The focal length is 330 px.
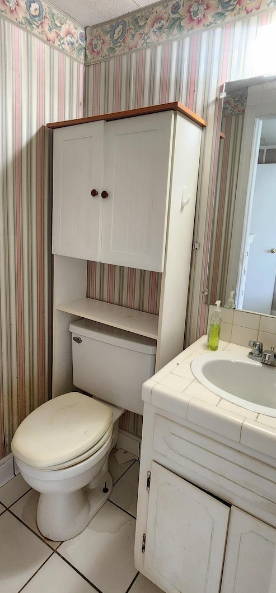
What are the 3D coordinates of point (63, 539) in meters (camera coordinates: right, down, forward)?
(-0.31, 0.98, 1.39)

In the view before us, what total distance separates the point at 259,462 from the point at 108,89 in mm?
1665

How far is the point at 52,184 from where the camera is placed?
1.55 meters

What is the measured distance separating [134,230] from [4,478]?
4.45 ft

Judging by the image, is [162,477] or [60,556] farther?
[60,556]

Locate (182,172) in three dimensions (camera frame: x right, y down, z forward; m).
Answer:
(0.17, -0.48, 1.25)

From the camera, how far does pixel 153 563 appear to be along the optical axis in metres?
1.17

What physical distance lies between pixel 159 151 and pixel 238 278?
23.4 inches

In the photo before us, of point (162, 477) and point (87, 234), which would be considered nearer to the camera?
point (162, 477)

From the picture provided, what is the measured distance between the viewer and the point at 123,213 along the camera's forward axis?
1322 millimetres

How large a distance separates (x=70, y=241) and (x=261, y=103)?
951 mm

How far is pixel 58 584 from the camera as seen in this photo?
1241 mm

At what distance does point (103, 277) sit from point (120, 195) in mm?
568

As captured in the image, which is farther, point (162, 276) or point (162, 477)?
point (162, 276)

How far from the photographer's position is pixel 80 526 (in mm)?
1439

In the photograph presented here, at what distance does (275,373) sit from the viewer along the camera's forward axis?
3.94 feet

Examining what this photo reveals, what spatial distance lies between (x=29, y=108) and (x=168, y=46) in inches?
26.1

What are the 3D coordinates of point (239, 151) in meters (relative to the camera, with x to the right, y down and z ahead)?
(0.40, -0.57, 1.28)

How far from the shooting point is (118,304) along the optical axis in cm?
175

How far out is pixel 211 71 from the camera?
1.29 metres

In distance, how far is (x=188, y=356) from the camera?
4.18 feet
